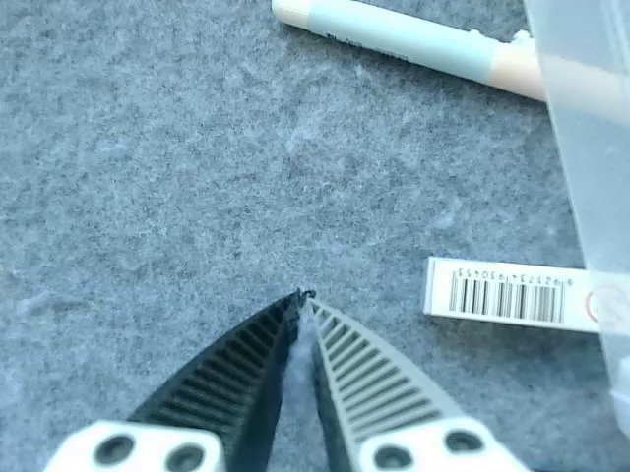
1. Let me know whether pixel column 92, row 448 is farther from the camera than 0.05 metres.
yes
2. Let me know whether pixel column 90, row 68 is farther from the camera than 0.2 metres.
no
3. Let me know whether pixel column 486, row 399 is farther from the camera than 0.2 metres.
no
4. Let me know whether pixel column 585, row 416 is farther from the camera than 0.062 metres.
yes
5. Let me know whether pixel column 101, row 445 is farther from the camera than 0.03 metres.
yes
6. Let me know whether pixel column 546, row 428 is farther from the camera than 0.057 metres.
yes
